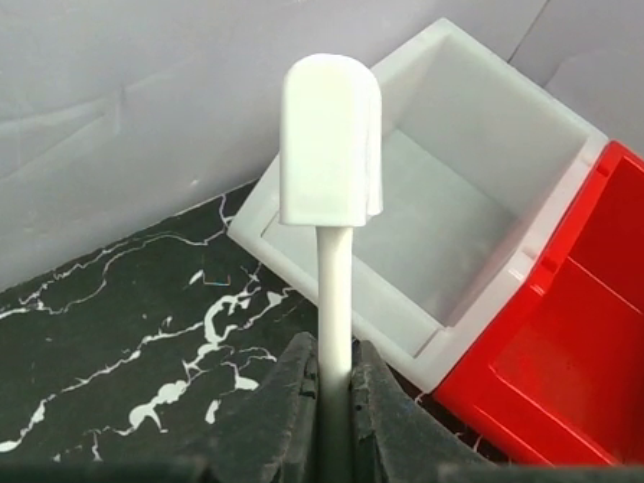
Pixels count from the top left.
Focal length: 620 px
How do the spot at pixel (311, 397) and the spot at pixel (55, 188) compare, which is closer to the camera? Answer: the spot at pixel (311, 397)
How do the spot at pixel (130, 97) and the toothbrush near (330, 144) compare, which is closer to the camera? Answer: the toothbrush near (330, 144)
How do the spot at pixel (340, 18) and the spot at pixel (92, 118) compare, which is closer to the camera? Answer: the spot at pixel (92, 118)
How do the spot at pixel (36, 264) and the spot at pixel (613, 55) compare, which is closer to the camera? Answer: the spot at pixel (36, 264)
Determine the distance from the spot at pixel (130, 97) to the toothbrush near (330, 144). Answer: ~18.1cm
